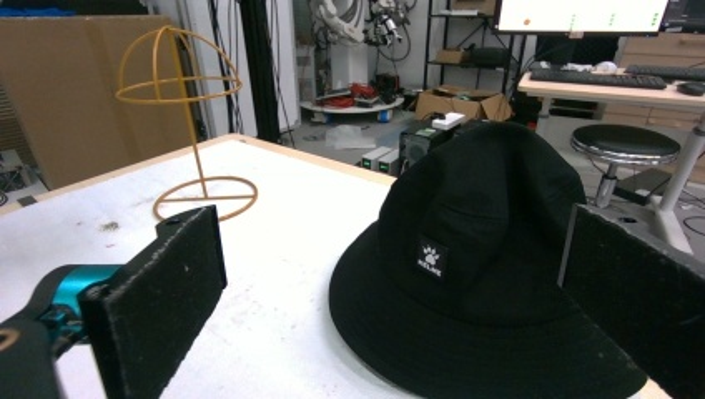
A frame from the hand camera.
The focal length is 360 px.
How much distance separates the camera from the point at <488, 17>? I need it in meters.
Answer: 2.87 m
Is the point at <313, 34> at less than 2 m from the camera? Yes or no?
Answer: no
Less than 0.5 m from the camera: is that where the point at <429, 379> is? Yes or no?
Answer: yes
